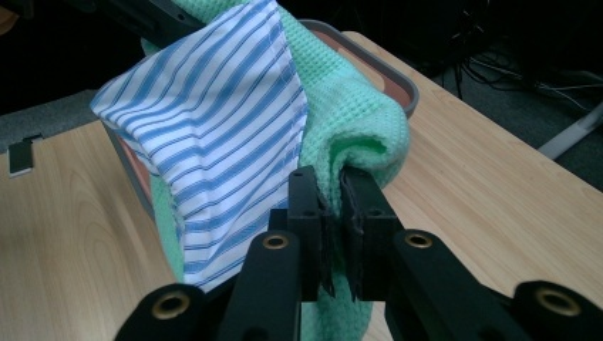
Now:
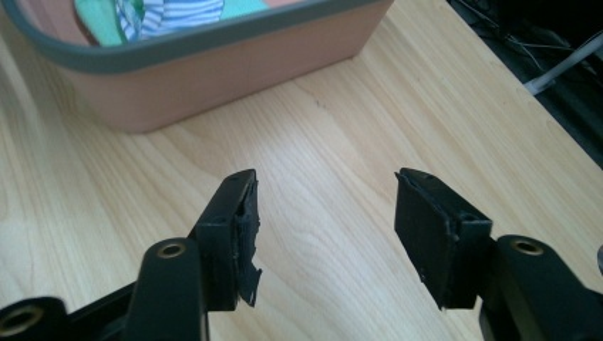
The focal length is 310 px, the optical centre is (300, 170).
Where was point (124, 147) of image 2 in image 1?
hidden
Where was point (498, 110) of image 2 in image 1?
[526, 186]
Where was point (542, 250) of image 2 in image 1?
on the gripper
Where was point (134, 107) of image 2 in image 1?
hidden
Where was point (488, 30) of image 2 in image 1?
[515, 82]
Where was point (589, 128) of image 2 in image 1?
out of view
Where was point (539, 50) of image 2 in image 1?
[577, 91]
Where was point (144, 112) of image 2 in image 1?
hidden
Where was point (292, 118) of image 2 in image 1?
hidden
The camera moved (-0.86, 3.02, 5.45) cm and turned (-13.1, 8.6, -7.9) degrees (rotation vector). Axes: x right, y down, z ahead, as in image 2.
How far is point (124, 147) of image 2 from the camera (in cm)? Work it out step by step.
Match in image 1: hidden, so can't triangulate
Depth ~ 21.7 cm
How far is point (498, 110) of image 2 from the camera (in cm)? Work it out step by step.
Match in image 1: (526, 186)
Lens distortion: small
With the camera's turn undone = (526, 186) rotated by (13.1, -8.6, 7.9) degrees = (463, 142)
Parallax in x = 463 - 498 = -35 px
Pixels from centre = 463 - 300 = 163 px
Depth = (focal length * move right - pixels from centre * move ahead) / parallax = (310 * (-0.86) - 163 * 5.45) / (-35) = (-266.6 - 888.35) / (-35) = -1154.95 / (-35) = 33.0 cm
